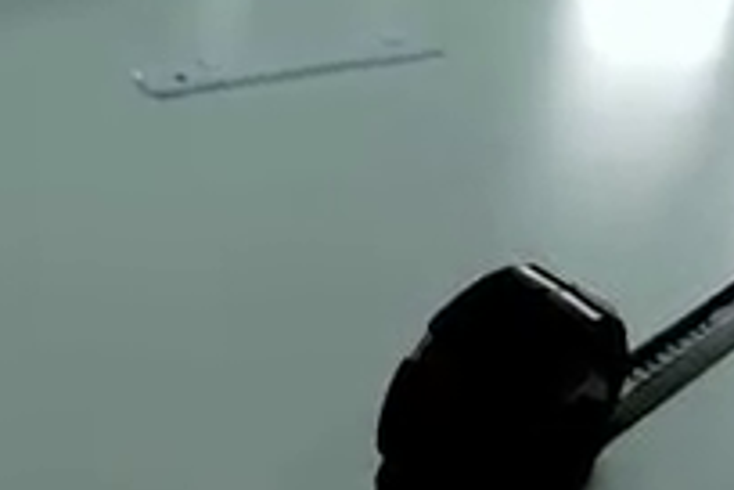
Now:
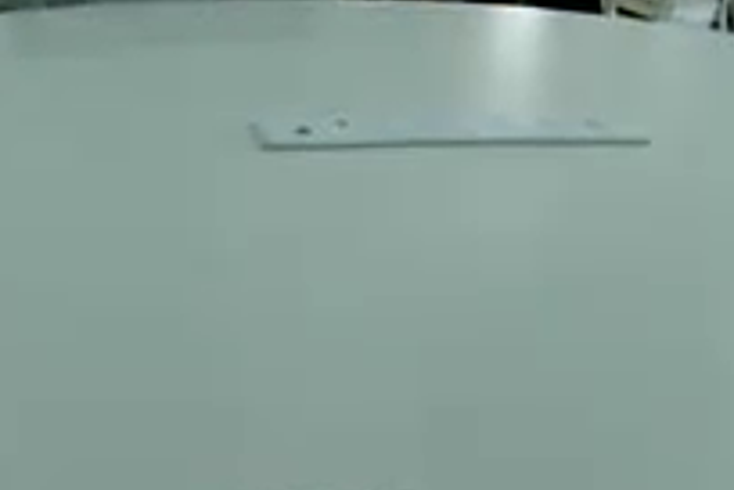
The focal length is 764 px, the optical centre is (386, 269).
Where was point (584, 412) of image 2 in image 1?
[498, 247]
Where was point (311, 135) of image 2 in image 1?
[187, 80]
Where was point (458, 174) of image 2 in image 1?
[320, 98]
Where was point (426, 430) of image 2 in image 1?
[409, 274]
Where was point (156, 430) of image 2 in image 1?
[234, 311]
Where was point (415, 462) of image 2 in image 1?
[415, 294]
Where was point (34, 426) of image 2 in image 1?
[140, 332]
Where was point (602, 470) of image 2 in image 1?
hidden
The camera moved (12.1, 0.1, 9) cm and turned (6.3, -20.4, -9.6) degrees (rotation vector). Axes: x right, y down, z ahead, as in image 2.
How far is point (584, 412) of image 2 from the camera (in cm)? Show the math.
Match in image 1: (498, 247)
Lens distortion: too large to triangulate
Depth: about 26.0 cm
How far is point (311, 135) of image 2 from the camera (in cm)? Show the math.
Match in image 1: (187, 80)
Lens distortion: too large to triangulate
Depth: about 47.9 cm
